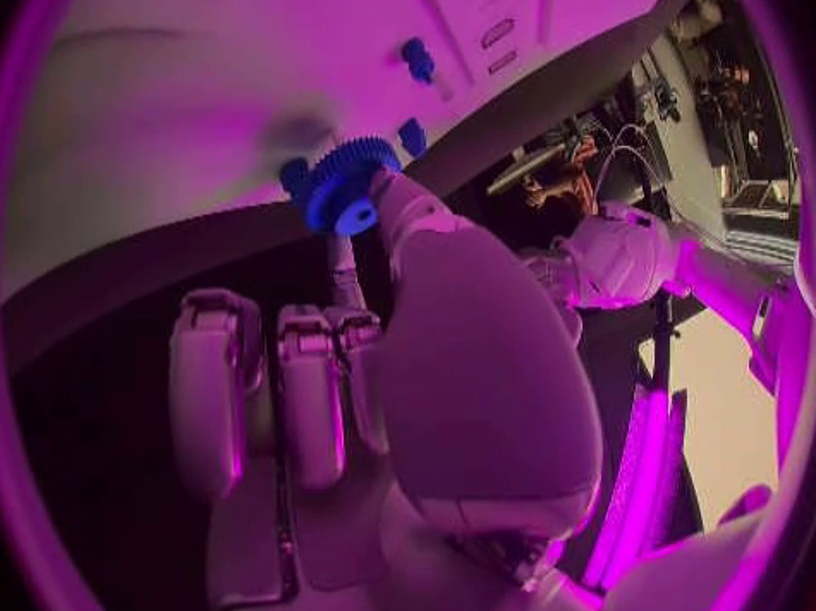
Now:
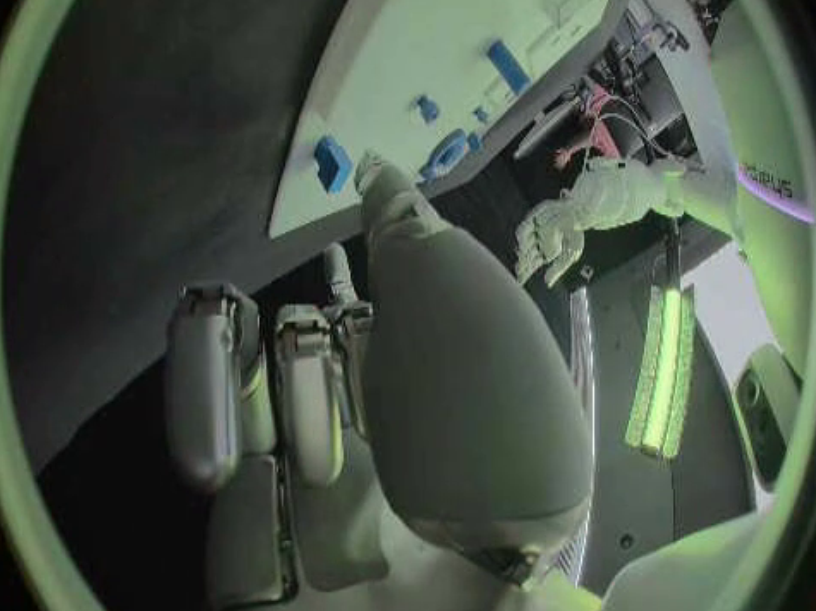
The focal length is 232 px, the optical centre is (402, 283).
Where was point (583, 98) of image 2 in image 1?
[569, 146]
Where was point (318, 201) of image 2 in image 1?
out of view
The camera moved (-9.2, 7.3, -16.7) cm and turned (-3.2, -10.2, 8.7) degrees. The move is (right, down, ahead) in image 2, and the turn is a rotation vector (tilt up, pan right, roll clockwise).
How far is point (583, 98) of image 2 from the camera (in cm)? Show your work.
Same point in image 1: (569, 146)
Lens distortion: too large to triangulate
Depth ~ 100.2 cm
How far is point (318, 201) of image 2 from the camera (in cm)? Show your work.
Same point in image 1: out of view, so can't triangulate
Depth ~ 19.8 cm
